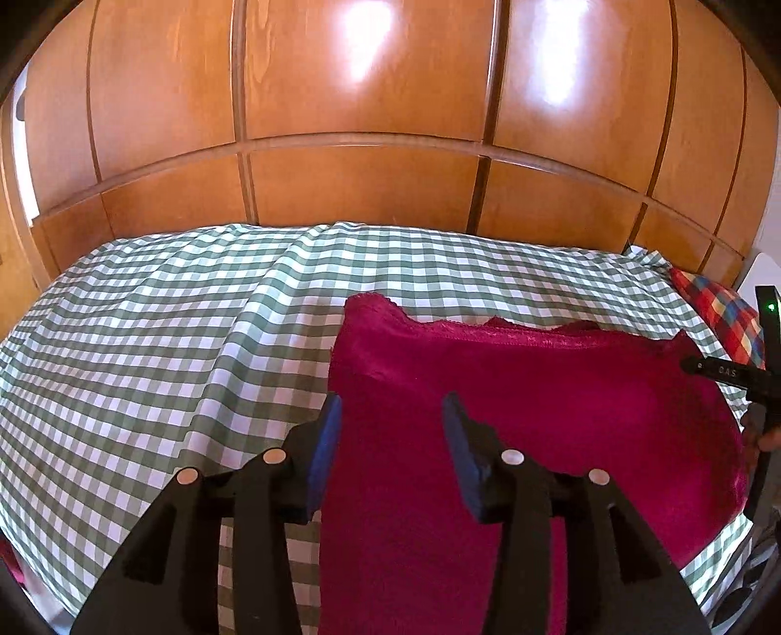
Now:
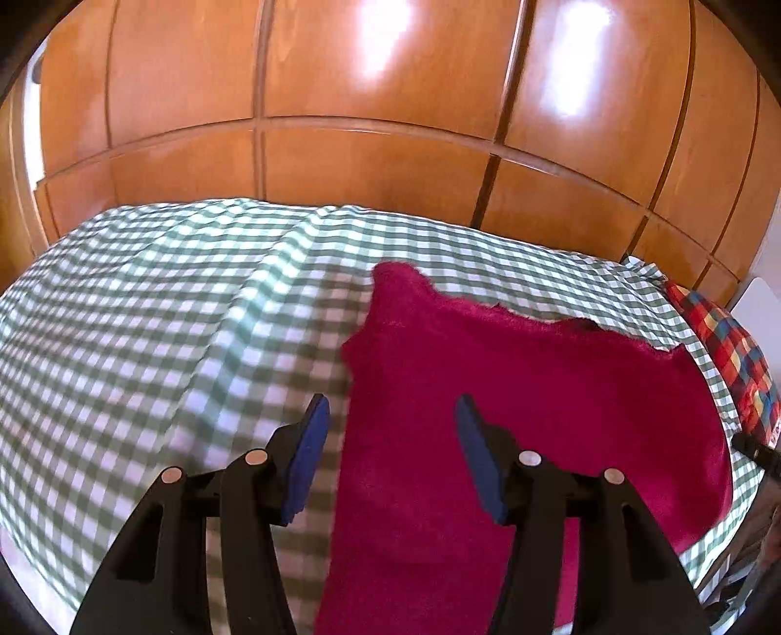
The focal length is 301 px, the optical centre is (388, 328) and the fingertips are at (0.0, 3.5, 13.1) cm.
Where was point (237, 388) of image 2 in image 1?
[238, 425]
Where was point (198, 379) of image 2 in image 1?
[199, 419]
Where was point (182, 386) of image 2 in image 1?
[185, 425]
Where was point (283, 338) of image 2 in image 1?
[280, 370]
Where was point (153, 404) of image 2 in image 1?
[159, 444]
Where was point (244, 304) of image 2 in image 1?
[239, 338]
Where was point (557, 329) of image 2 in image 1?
[556, 336]
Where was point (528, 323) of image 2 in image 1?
[527, 332]
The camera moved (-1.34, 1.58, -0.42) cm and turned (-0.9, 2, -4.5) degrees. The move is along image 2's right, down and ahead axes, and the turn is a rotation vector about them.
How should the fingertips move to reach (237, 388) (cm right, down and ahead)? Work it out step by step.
In image 1: (238, 425)
Lens distortion: too large to triangulate
Depth: about 19.9 cm
Right of the camera: about -11.1 cm
Down from the camera: about 4.4 cm
Offset = (right, down, depth) - fingertips = (-11.1, 4.4, 19.9) - (0.0, 3.5, 13.1) = (-11.1, 0.9, 6.8) cm
Between the fingers? no
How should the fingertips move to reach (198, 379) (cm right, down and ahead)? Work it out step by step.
In image 1: (199, 419)
Lens distortion: too large to triangulate
Depth: about 17.6 cm
Right of the camera: about -13.1 cm
Down from the camera: about 3.6 cm
Offset = (right, down, depth) - fingertips = (-13.1, 3.6, 17.6) - (0.0, 3.5, 13.1) = (-13.1, 0.1, 4.5) cm
Between the fingers? no
